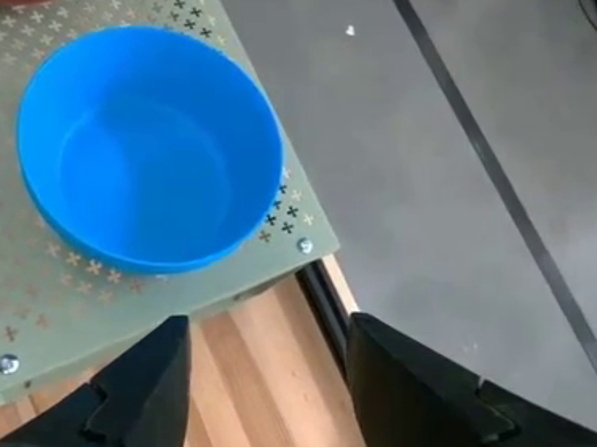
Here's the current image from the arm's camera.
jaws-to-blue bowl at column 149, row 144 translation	Left: 5.0 centimeters, then up: 1.0 centimeters, then forward: 17.8 centimeters.
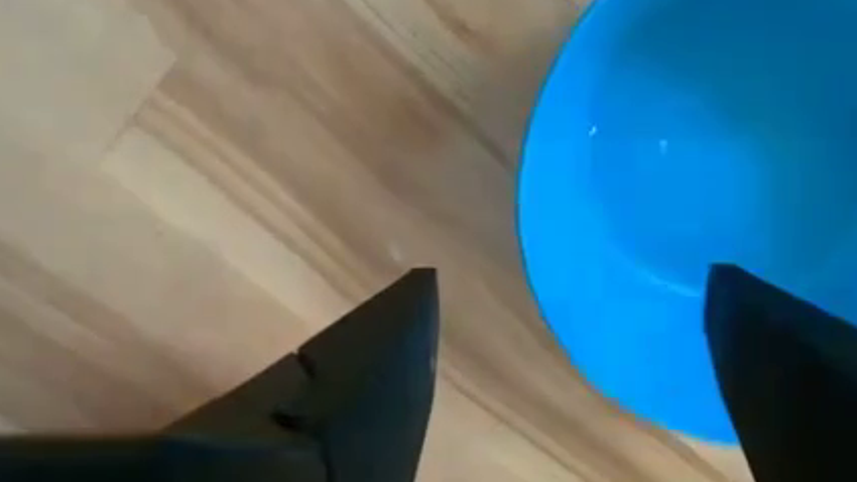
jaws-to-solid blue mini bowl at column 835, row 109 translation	Right: 7.2 centimeters, then up: 1.4 centimeters, then forward: 6.9 centimeters.
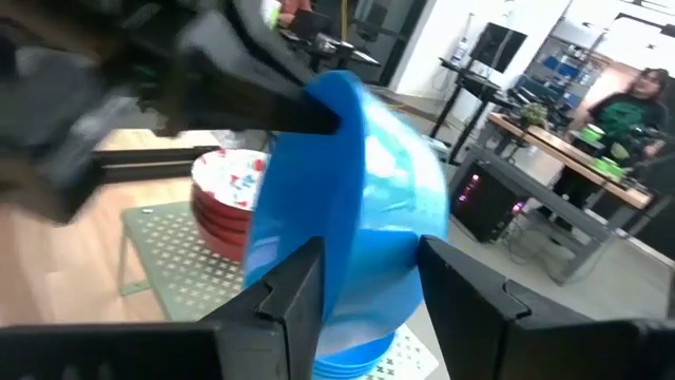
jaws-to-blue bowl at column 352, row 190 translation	Left: 0.8 centimeters, then up: 2.0 centimeters, then back: 0.1 centimeters.
